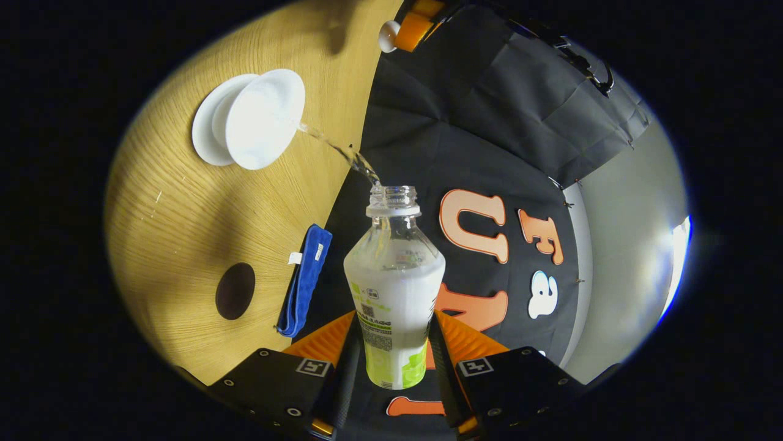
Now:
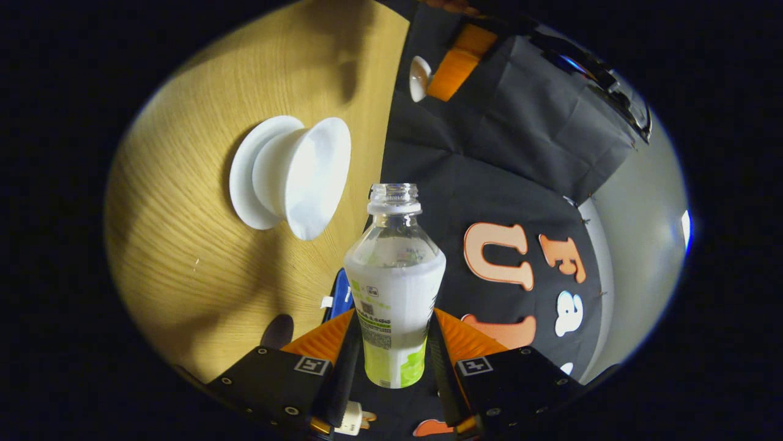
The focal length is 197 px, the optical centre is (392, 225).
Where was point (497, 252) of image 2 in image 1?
[472, 220]
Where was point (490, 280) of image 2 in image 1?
[463, 247]
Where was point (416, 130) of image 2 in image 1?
[401, 96]
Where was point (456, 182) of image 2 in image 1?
[436, 149]
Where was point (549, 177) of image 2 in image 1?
[536, 156]
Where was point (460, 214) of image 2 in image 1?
[439, 179]
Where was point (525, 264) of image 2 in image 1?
[500, 236]
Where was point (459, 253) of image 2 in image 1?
[434, 218]
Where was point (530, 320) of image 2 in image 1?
[502, 295]
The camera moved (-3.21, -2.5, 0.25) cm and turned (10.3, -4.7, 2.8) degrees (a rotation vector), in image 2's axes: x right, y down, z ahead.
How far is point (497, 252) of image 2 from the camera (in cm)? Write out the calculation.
Match in image 1: (472, 220)
Lens distortion: too large to triangulate
Depth: about 61.8 cm
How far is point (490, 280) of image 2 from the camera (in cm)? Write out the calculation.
Match in image 1: (463, 247)
Lens distortion: too large to triangulate
Depth: about 55.2 cm
